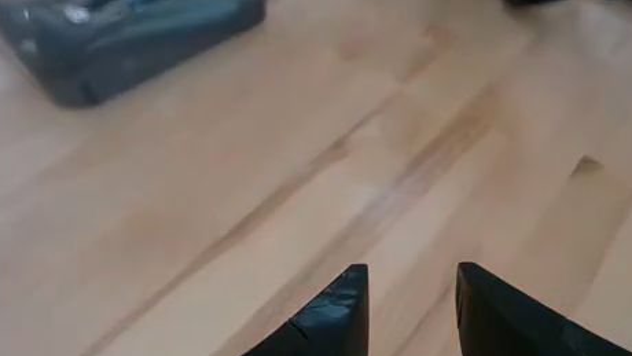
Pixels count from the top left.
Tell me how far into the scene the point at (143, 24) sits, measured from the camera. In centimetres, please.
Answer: The depth is 35.3 cm.
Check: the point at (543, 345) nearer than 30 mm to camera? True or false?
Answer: False.
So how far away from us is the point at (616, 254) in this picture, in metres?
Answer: 0.276 m or so.
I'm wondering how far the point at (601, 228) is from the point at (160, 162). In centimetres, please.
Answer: Estimated: 29.9 cm.
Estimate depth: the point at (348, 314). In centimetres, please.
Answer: Estimated at 7.3 cm.
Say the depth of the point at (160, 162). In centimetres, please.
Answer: Looks like 29.6 cm.
